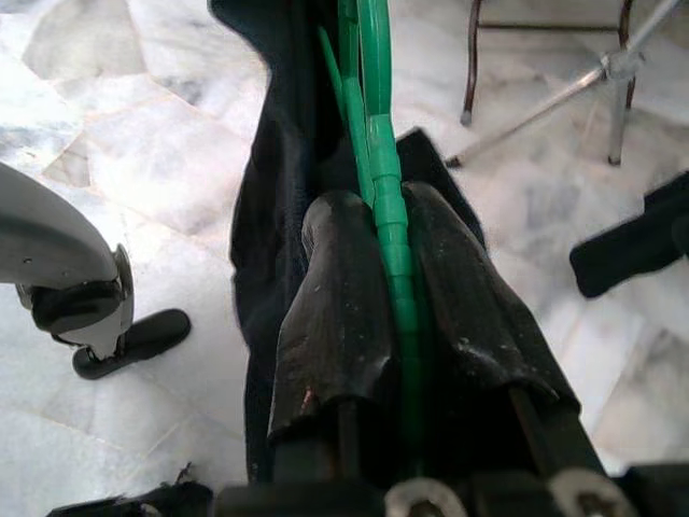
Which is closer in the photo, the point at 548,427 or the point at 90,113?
the point at 548,427

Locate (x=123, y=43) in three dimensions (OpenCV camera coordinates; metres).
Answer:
(-0.509, -0.490, 1.010)

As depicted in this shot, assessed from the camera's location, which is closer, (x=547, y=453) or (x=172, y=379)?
(x=547, y=453)

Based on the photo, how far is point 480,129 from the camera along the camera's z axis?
1.045 meters

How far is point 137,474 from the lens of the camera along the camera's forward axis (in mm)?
660

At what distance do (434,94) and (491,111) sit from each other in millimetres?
149

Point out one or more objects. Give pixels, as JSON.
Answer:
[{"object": "ribbed green plastic hanger", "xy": [371, 140]}]

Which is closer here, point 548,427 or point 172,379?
point 548,427

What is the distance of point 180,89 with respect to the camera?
38.51 inches

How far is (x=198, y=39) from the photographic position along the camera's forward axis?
1.049 meters

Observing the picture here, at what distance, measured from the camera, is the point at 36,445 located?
2.172 ft

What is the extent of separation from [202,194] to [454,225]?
2.828 feet

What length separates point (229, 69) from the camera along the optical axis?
1.023 metres

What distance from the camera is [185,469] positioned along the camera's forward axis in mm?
669

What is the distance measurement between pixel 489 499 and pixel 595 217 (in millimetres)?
1094

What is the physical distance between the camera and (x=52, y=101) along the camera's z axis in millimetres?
921

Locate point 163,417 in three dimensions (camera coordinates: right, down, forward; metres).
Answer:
(-0.287, 0.265, 0.695)

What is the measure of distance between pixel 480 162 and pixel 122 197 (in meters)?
0.779
